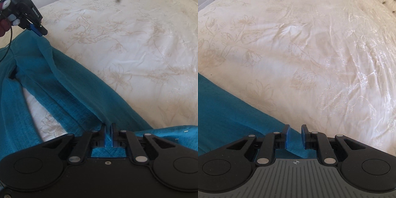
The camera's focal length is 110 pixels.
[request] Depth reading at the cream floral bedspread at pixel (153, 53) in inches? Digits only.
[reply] 11
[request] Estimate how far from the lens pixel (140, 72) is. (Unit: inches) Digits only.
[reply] 10
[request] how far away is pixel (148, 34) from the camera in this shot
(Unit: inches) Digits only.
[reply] 12
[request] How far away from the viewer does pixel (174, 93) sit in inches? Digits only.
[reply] 9
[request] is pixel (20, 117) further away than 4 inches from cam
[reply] yes
